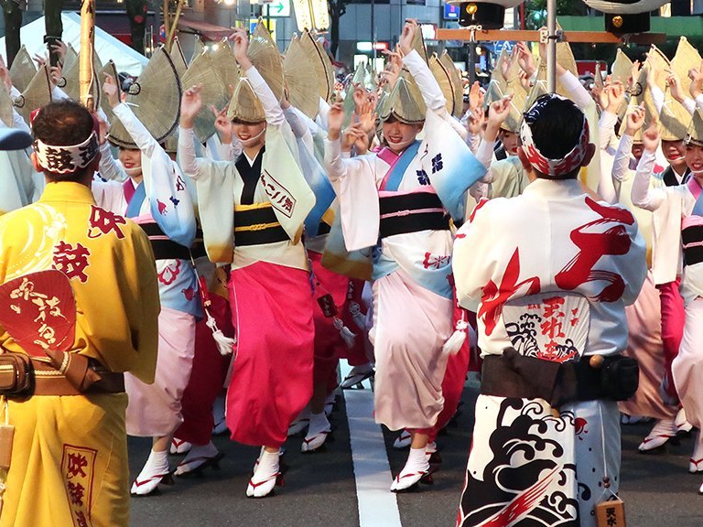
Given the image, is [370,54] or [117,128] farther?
[370,54]

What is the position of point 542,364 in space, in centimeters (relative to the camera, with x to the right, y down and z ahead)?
(60, 32, 439)

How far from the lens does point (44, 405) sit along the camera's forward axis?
4358 mm

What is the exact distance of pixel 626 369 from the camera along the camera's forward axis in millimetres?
4373

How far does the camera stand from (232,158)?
8.35m

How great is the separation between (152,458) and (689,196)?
10.4 ft

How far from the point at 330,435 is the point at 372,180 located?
1.64m

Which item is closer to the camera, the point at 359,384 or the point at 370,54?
the point at 359,384

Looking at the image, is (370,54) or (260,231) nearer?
(260,231)

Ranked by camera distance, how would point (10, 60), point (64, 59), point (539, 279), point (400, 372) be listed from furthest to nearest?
1. point (10, 60)
2. point (64, 59)
3. point (400, 372)
4. point (539, 279)

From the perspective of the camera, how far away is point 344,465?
772 centimetres

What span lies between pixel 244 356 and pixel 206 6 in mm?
35781

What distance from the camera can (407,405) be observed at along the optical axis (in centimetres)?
731

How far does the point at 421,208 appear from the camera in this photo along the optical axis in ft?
24.9

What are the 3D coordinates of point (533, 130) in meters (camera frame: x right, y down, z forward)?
(0.58, -0.42, 4.44)

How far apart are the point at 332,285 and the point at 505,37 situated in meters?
2.81

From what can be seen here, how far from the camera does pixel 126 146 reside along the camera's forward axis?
7.50 metres

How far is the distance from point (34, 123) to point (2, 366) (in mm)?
793

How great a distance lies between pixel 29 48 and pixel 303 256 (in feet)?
51.4

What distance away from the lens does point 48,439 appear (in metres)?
4.34

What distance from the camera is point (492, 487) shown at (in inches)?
176

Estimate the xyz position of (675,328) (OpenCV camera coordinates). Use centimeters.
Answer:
(182, 37, 787)

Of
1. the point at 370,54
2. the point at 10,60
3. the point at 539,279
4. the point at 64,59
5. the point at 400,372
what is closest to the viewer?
the point at 539,279
